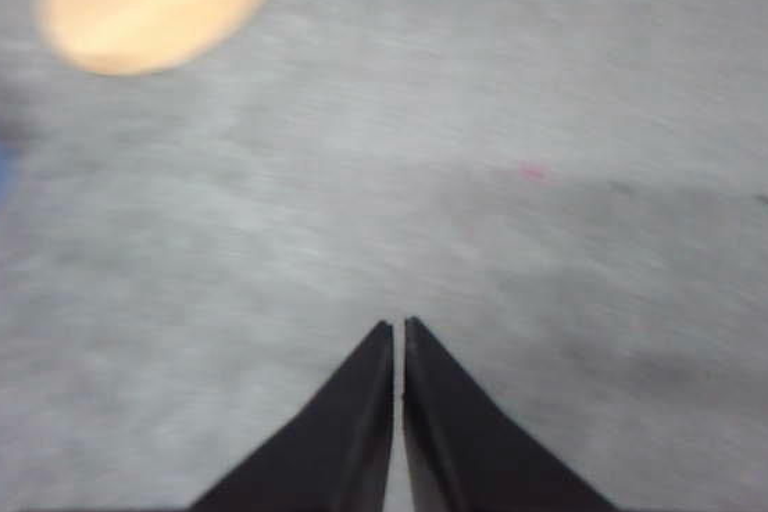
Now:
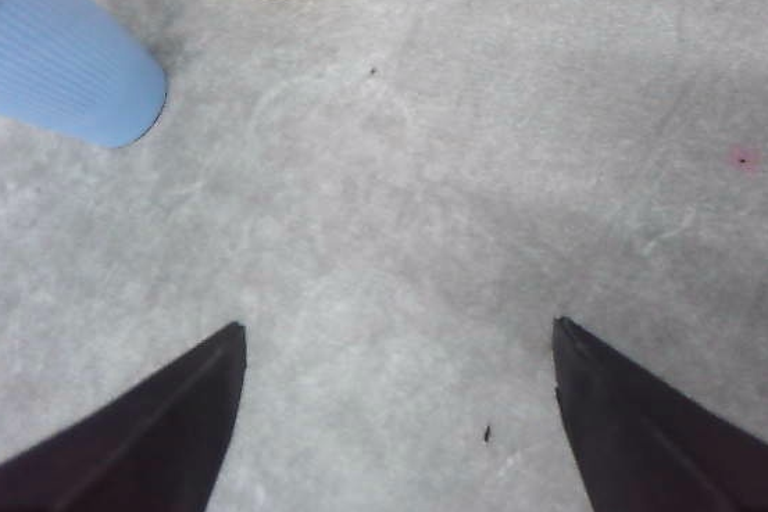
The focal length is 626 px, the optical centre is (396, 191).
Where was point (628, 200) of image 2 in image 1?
[450, 218]
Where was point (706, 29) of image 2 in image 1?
[498, 77]
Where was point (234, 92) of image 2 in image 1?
[83, 165]
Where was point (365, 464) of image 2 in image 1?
hidden
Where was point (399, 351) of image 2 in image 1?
[254, 386]
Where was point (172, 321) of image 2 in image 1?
[14, 397]
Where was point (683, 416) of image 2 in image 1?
on the gripper
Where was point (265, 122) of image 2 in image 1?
[116, 190]
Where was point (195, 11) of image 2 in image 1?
[44, 97]
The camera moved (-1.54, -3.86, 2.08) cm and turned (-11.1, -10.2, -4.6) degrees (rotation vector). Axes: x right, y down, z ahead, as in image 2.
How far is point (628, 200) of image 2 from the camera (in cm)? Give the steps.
In image 1: (450, 218)
Lens distortion: small
With the camera's turn undone = (450, 218) rotated by (11.1, 10.2, 4.6) degrees = (569, 104)
Parallax in y = 104 - 200 = -96 px
Pixels from centre = 104 - 191 = -87 px
Depth = (focal length · move down - pixels from centre · move ahead) / parallax = (626 · (-3.86) - (-87) · 2.08) / (-96) = (-2416.36 - (-180.96)) / (-96) = -2235.4 / (-96) = 23.3 cm
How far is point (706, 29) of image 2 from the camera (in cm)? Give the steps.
In image 1: (498, 77)
Lens distortion: small
With the camera's turn undone = (498, 77) rotated by (11.1, 10.2, 4.6) degrees = (642, -50)
Parallax in y = -50 - 29 = -79 px
Pixels from centre = -50 - 191 = -241 px
Depth = (focal length · move down - pixels from centre · move ahead) / parallax = (626 · (-3.86) - (-241) · 2.08) / (-79) = (-2416.36 - (-501.28)) / (-79) = -1915.08 / (-79) = 24.2 cm
